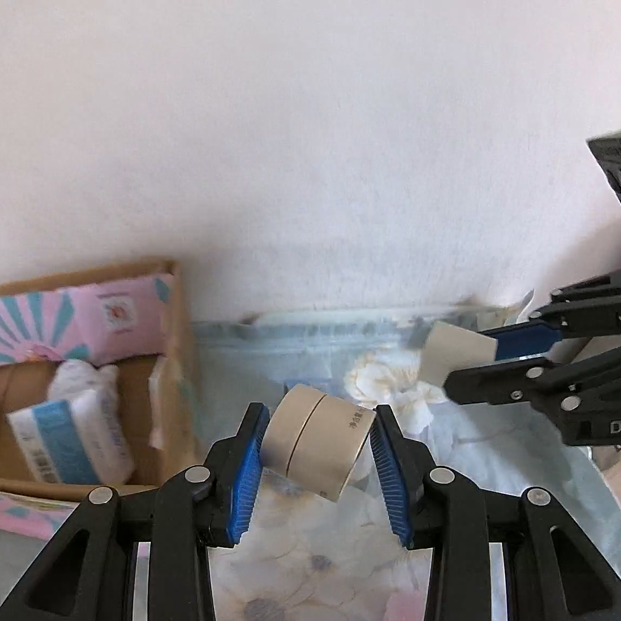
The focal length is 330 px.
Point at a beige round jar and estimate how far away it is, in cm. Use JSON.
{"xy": [318, 439], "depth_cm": 10.2}
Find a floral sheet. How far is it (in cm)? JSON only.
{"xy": [309, 587], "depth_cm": 14.7}
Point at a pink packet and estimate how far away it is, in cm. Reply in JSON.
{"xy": [51, 323], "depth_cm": 18.7}
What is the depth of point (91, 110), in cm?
11.9
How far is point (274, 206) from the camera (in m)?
0.19
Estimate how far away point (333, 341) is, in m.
0.27
